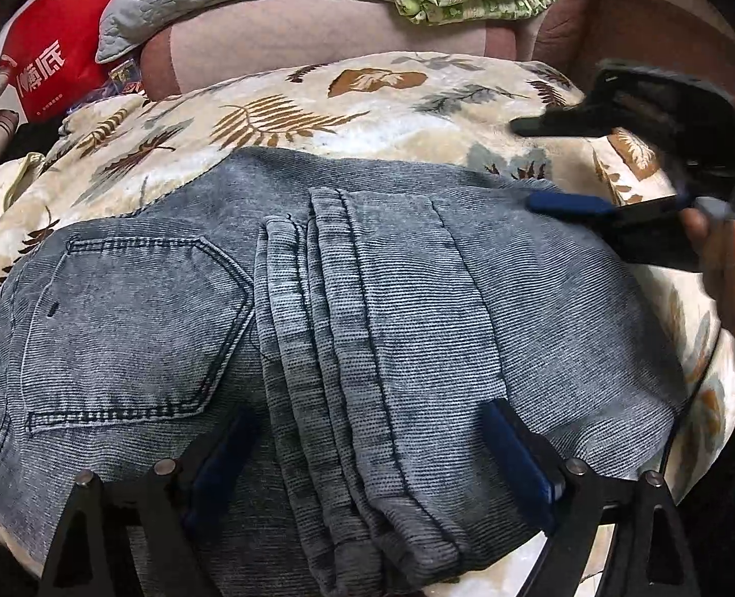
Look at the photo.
closer to camera: the spot at pixel (217, 132) or the spot at pixel (258, 227)?
spot at pixel (258, 227)
I want to know how far the spot at pixel (434, 525) is from the camera. Use centimetres. Leave out the unit.
7.3
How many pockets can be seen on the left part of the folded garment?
One
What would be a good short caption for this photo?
Folding grey-blue jeans with handheld grippers
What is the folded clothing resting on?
It is lying on a cream-coloured blanket printed with brown and grey leaves.
Distance from camera: which is greater, the spot at pixel (493, 263) or the leaf-patterned blanket at (276, 116)?
leaf-patterned blanket at (276, 116)
Tell me: the spot at pixel (294, 484) or the spot at pixel (105, 269), which is nearer the camera?
spot at pixel (294, 484)
